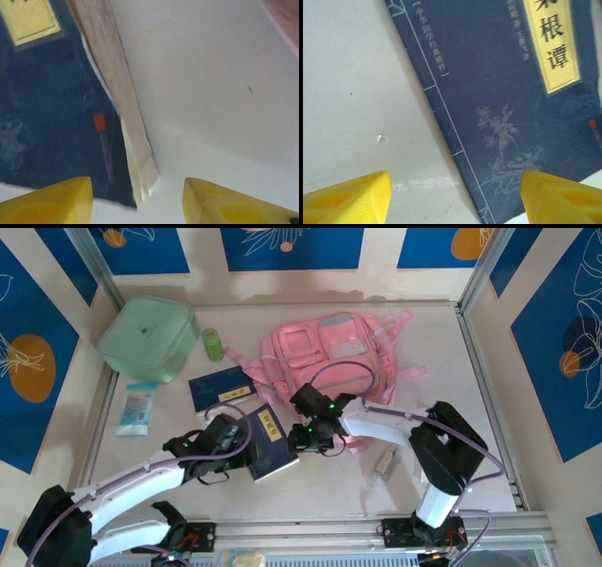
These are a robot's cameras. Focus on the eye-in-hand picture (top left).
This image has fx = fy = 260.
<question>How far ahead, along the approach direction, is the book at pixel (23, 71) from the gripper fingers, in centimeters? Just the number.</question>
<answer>4.4</answer>
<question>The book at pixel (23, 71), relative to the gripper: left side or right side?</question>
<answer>left</answer>
